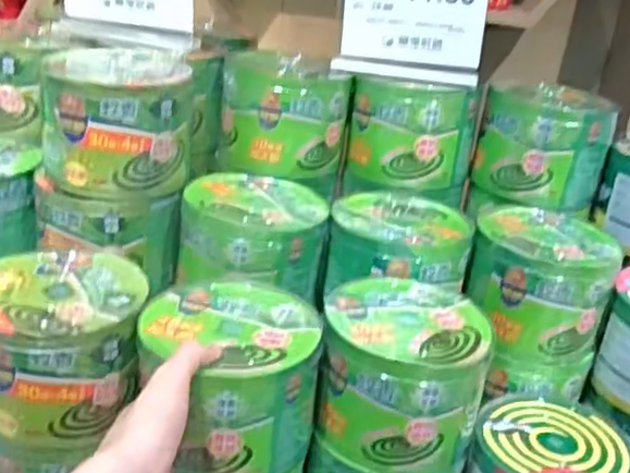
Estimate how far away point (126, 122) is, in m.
0.647
